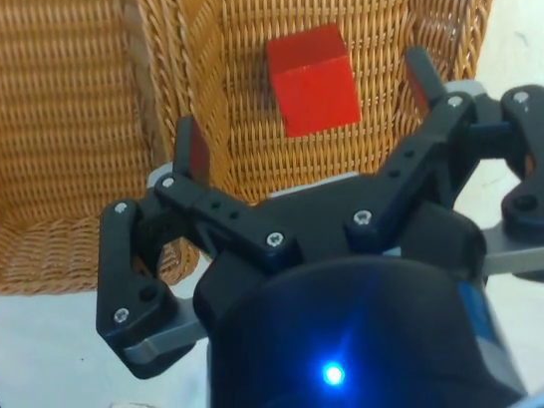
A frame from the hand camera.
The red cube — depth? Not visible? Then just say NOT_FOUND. ~38.3 cm.
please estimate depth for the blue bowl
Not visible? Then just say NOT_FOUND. NOT_FOUND
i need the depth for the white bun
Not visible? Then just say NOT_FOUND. NOT_FOUND
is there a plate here No.
